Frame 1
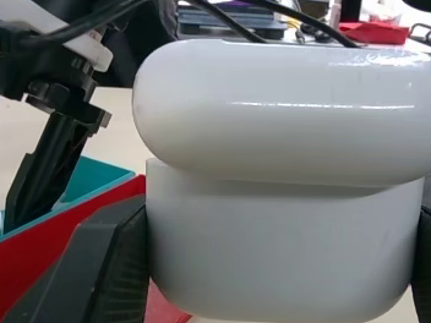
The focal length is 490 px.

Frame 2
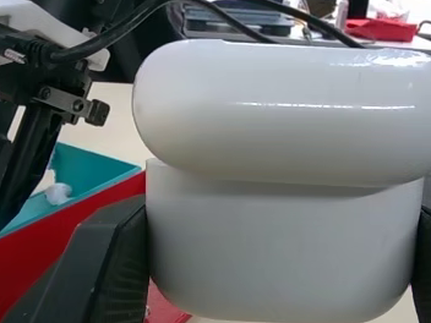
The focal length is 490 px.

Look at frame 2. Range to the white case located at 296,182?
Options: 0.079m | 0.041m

0.079m

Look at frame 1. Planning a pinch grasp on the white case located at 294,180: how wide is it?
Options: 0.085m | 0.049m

0.049m

